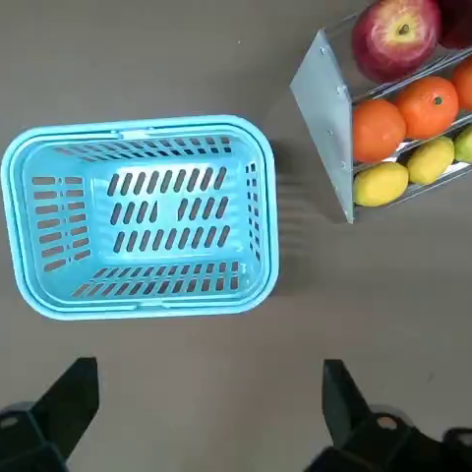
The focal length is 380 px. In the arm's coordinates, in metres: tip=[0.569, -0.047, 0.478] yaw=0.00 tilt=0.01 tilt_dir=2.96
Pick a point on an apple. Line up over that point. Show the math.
Apple: pixel (395, 34)
Spot straight below the gripper: (235, 236)
Gap right in the image ≈ 0.151 m
Gap up in the image ≈ 0.212 m
Image right, in the arm's axes = (cos(yaw), sin(yaw)) = (cos(0.00), sin(0.00)) = (1.000, 0.000)
Image up, in the arm's axes = (-sin(yaw), cos(yaw)) = (0.000, 1.000)
Move = gap right × image right + gap up × image up = 0.151 × (1.000, 0.000) + 0.212 × (0.000, 1.000) = (0.151, 0.212) m
New position = tip + move = (0.569, -0.047) + (0.151, 0.212) = (0.720, 0.165) m
Length of the move = √(0.151² + 0.212²) = 0.260 m
Lined up before moving (within 0.02 m)? 0.260 ≥ 0.02, so no
